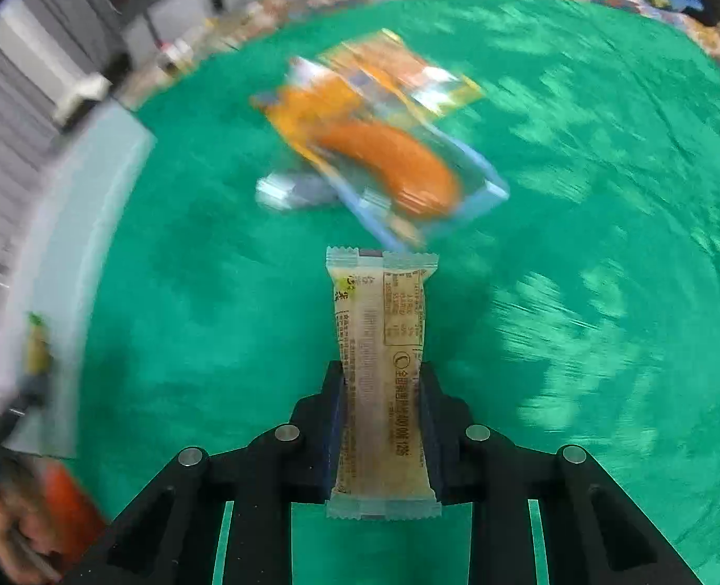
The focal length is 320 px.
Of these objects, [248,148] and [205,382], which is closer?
[205,382]

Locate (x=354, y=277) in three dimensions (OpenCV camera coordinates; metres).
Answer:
(-0.002, -0.005, 0.116)

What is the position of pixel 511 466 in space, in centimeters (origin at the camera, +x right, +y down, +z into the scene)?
(3.5, 4.1, 6.2)

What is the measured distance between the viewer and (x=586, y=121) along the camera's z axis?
0.547 ft

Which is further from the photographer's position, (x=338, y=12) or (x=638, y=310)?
(x=338, y=12)

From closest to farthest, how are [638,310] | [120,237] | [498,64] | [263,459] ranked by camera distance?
1. [263,459]
2. [638,310]
3. [498,64]
4. [120,237]

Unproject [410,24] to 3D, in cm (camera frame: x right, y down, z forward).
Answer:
(5.5, -31.5, 27.8)

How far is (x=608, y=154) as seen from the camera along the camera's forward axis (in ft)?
0.504

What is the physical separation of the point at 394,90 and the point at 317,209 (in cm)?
11.7

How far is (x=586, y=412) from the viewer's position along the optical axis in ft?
0.389

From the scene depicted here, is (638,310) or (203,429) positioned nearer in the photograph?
(638,310)

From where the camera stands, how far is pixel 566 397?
0.410 ft

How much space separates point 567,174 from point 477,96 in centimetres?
9.8

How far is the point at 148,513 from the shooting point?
0.049m

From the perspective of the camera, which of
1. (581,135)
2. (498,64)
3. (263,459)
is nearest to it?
(263,459)

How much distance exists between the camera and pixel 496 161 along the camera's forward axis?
0.180 metres

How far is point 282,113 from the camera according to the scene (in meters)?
0.221

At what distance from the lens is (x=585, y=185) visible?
0.154 m

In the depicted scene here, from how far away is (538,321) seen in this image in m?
0.142

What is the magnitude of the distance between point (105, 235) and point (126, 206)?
0.052 meters

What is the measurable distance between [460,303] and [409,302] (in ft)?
0.195

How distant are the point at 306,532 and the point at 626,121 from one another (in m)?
0.353

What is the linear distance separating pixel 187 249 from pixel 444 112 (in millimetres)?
238
